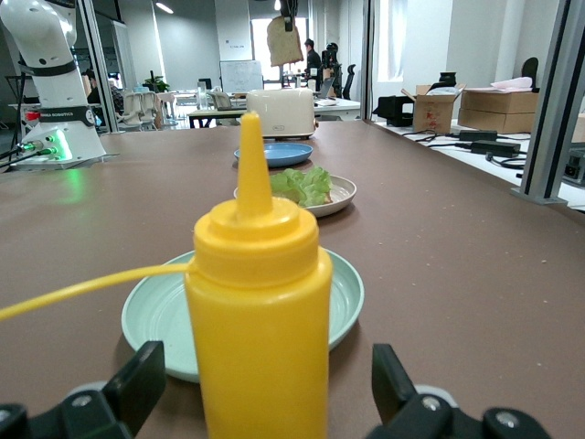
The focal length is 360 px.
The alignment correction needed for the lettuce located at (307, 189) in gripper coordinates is 1.3in right and 2.5in up.
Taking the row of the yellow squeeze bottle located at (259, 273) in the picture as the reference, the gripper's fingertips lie below it.
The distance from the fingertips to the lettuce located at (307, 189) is 15.6in.
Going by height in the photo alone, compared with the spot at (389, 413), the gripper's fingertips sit higher.
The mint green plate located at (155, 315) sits 6.7in from the gripper's fingertips.
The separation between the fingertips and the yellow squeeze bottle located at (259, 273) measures 3.4in.
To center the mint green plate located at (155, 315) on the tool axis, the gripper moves 4.1in left and 1.3in down.
